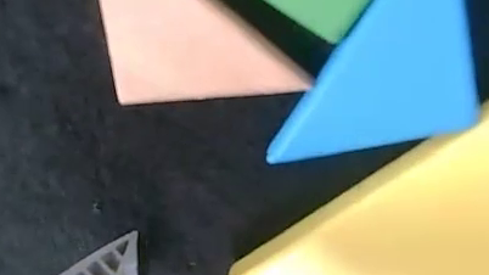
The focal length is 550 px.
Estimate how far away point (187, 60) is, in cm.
10.3
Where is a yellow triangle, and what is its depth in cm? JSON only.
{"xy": [405, 270], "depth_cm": 11.0}
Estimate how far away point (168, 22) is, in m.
0.101
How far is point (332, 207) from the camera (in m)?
0.111
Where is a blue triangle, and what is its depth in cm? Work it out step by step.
Position in the image: (393, 76)
Opposite edges: (354, 26), (477, 115)
Size in the image = sqrt((477 - 354)^2 + (115 - 26)^2) = 152 px
Actual size: about 2.6 cm
Distance = focal length * actual size / size in the image = 550 * 2.6 / 152 = 9.4 cm
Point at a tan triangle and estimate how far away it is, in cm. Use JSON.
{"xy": [162, 33], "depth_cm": 10.3}
